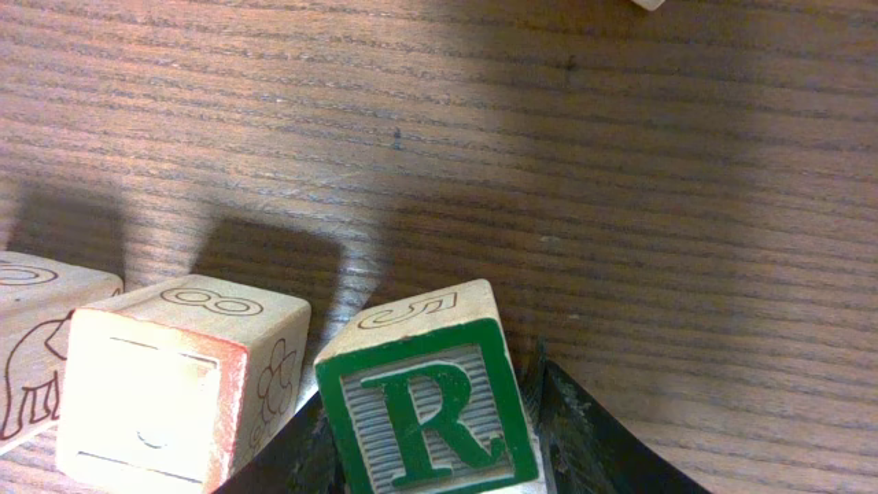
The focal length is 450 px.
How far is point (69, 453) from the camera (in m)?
0.073
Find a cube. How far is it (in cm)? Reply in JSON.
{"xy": [47, 287], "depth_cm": 8.6}
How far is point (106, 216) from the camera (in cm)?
10.0
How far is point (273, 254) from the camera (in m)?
0.099
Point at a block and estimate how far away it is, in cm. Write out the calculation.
Location: (416, 378)
Endpoints: (330, 426), (513, 377)
Size in pixels = √((513 − 330)² + (426 − 377)²) = 189 px
Real size ≈ 2.9 cm
Distance from the camera = focal length × real size / size in pixels = 450 × 2.9 / 189 = 6.9 cm
